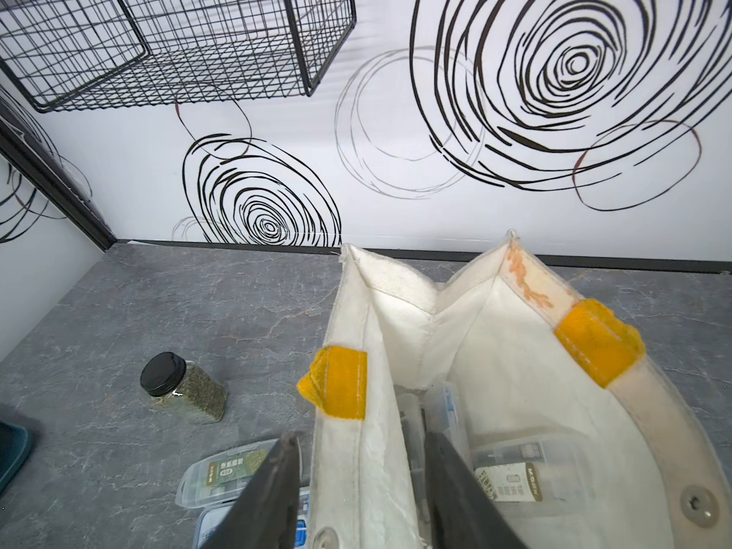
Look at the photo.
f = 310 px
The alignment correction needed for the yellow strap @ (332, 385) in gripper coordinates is 18 mm left and 49 mm down.
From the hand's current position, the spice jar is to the left.
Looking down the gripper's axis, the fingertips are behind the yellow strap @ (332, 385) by 72 mm.
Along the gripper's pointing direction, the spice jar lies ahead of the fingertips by 182 mm.
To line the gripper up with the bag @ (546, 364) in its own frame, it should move 134 mm right and 68 mm down.
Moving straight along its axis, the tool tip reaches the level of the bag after 111 mm.
